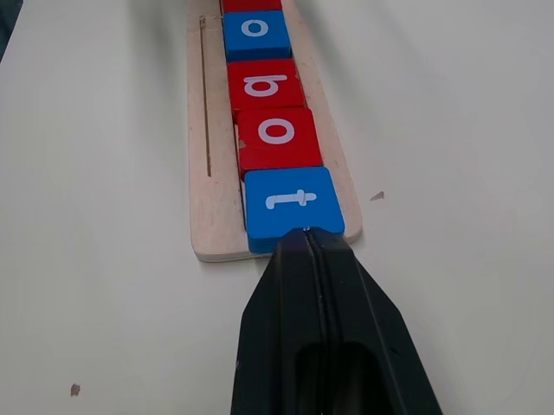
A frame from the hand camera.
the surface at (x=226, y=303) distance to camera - 0.11 m
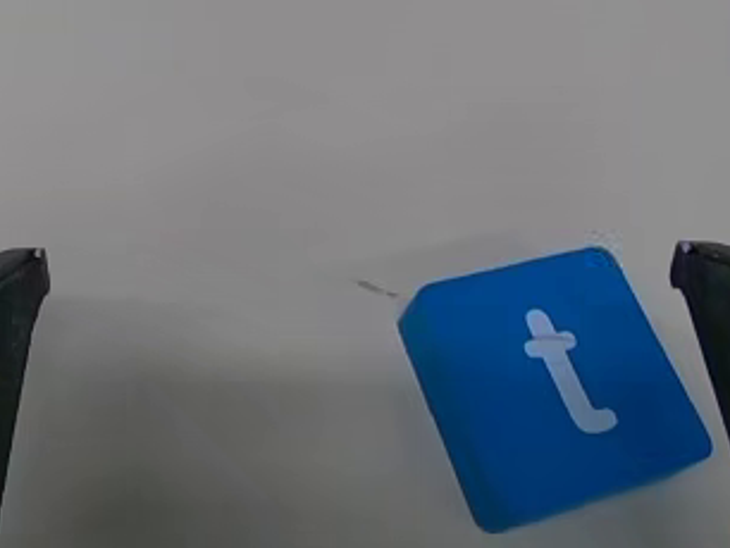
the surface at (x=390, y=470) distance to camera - 0.12 m
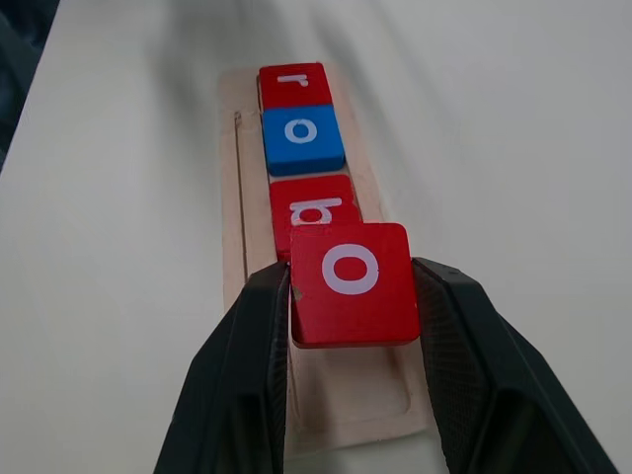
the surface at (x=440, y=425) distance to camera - 0.08 m
